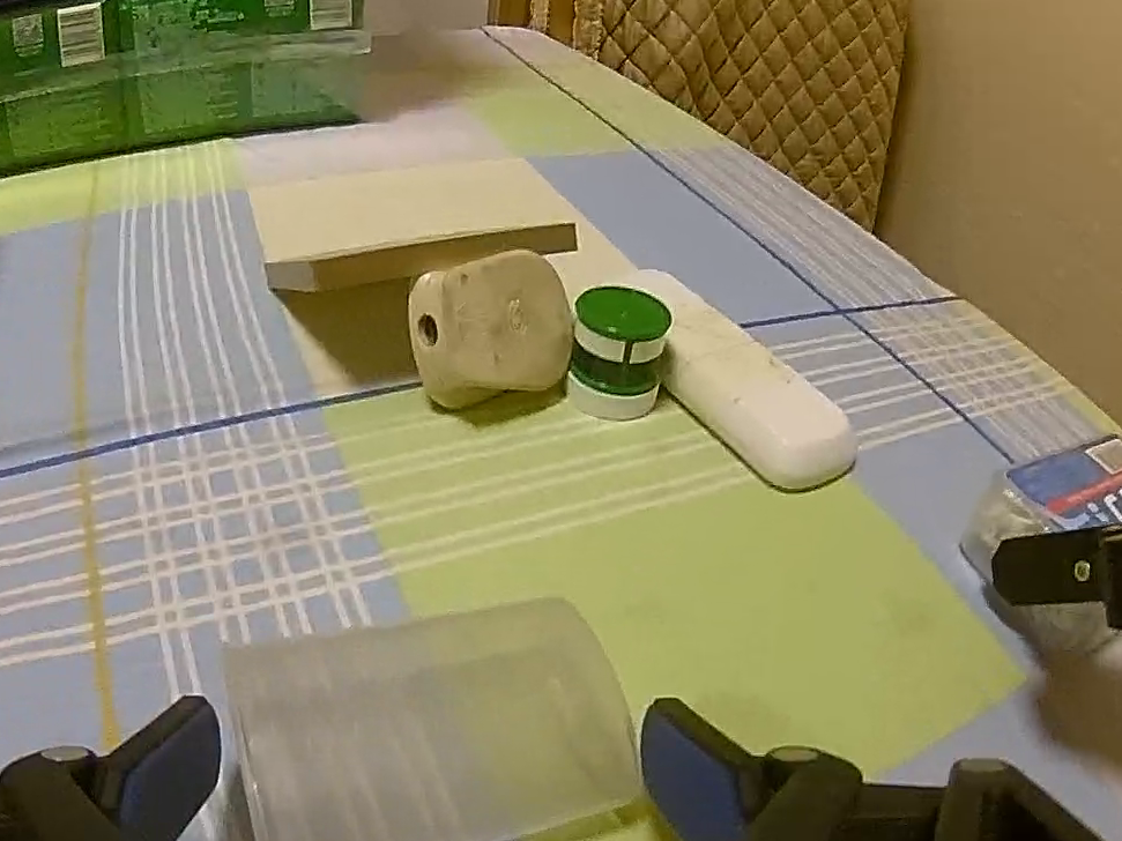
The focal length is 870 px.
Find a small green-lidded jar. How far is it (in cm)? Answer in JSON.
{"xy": [624, 324], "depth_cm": 25.3}
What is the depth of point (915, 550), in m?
0.227
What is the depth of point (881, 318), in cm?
32.7
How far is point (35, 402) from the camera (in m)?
0.264
